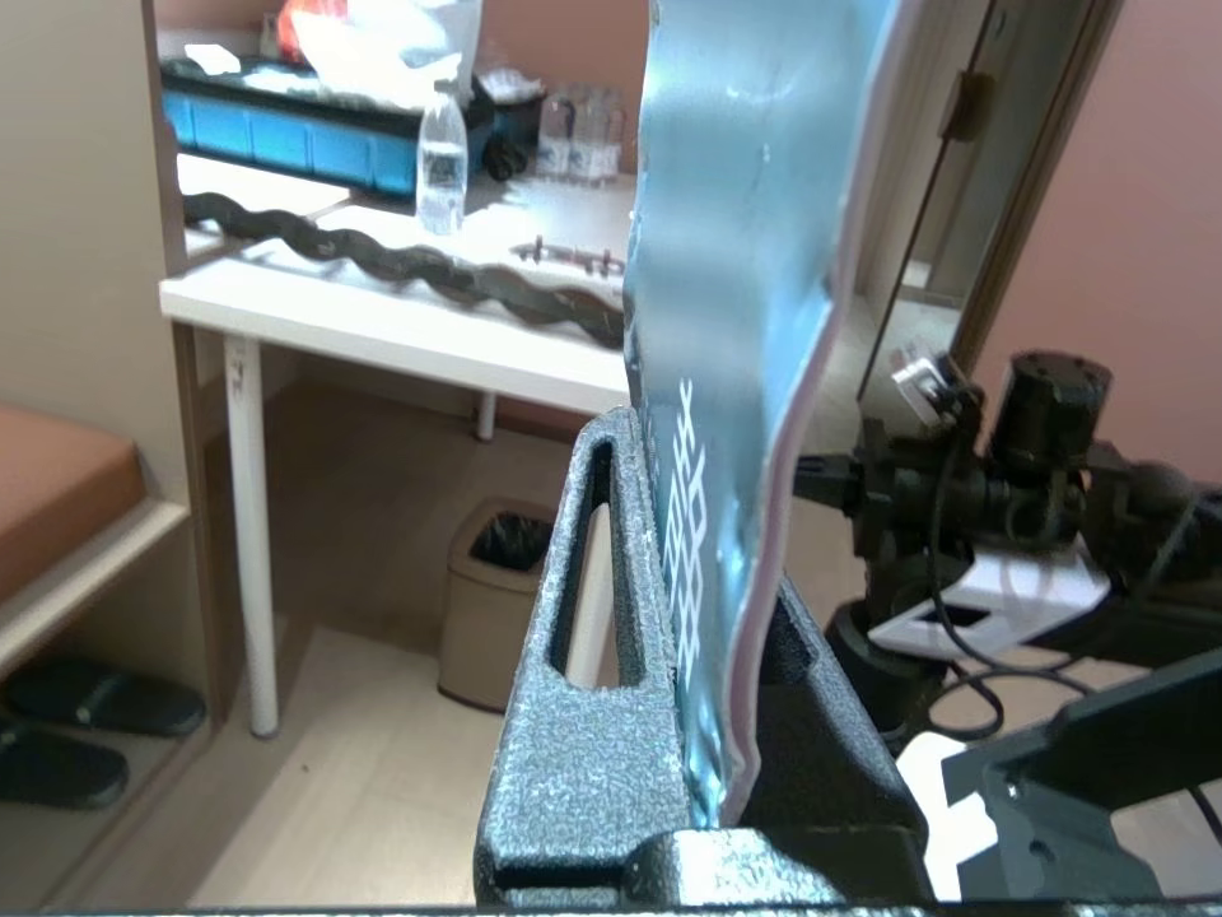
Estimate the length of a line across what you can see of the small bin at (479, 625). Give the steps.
True span ~ 34.1 cm
Opposite edges: (461, 700), (510, 501)
Span in pixels = sqrt((510 - 461)**2 + (700 - 501)**2) = 205 px
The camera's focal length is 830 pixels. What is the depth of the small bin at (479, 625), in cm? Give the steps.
Depth = focal length * true span / span in pixels = 830 * 34.1 / 205 = 138.1 cm
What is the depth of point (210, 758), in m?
1.224
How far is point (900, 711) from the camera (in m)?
0.574
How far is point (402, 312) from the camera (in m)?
0.906
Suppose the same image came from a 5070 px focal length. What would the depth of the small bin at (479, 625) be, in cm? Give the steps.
Depth = focal length * true span / span in pixels = 5070 * 34.1 / 205 = 843.4 cm
